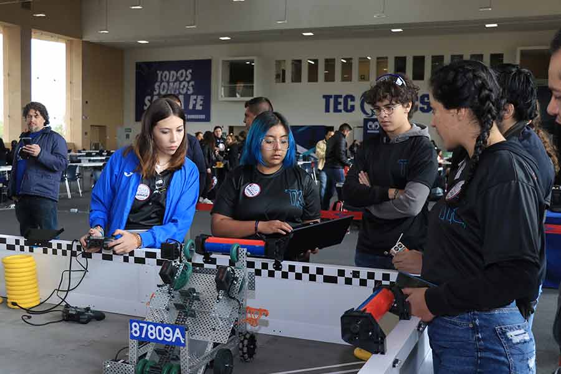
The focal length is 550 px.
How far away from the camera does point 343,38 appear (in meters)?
21.3

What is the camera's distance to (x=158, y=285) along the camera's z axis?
2.27 m

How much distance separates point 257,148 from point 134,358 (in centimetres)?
111

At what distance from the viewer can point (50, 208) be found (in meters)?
4.27

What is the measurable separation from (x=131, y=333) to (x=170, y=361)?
198mm

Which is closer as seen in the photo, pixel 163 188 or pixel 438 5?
pixel 163 188

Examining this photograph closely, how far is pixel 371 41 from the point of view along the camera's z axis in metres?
20.9

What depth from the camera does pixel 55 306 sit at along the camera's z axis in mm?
3230

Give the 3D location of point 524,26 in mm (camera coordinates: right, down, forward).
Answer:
(7969, -5241, 17984)

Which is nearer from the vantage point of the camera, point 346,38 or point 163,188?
point 163,188

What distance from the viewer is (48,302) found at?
3.32 metres

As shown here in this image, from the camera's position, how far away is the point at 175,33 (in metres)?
20.2

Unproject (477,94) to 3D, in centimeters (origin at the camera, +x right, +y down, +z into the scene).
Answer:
(43, -20, 121)

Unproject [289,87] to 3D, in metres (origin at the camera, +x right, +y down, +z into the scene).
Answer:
(0.37, -4.07, 22.55)

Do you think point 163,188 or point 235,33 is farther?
point 235,33

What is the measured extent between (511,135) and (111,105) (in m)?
25.1

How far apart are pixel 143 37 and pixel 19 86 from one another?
4.91 meters

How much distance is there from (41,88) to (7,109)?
6.40 ft

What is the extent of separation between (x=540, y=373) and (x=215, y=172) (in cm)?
847

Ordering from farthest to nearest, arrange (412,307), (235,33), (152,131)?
(235,33) → (152,131) → (412,307)

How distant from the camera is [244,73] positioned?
23031 mm

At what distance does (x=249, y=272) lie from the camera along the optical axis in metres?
2.42

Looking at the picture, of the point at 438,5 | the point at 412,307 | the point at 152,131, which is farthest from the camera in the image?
the point at 438,5
